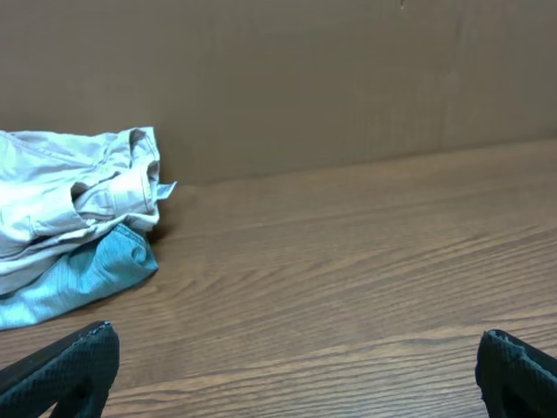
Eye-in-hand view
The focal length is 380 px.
Quick check: how far is the point at (224, 325) from the brown cardboard wall at pixel (299, 80)?
[A] 14.6 inches [B] 30.5 inches
Answer:
[A] 14.6 inches
Estimate the extra distance from the camera to the point at (397, 98) compared with the point at (132, 232).
[A] 8.0 inches [B] 4.3 inches
Answer:
[A] 8.0 inches
Say the depth of the point at (284, 355).
[A] 12.0 inches [B] 3.0 inches [C] 24.1 inches [D] 6.0 inches
Answer:
[A] 12.0 inches
Out of the point at (143, 302) and the brown cardboard wall at pixel (299, 80), which one is the farther away?
[A] the point at (143, 302) [B] the brown cardboard wall at pixel (299, 80)
Answer:
[B] the brown cardboard wall at pixel (299, 80)
From the camera, how far is the point at (250, 307)?
[A] 4.5 inches [B] 2.6 inches [C] 14.1 inches [D] 8.0 inches
Answer:
[C] 14.1 inches
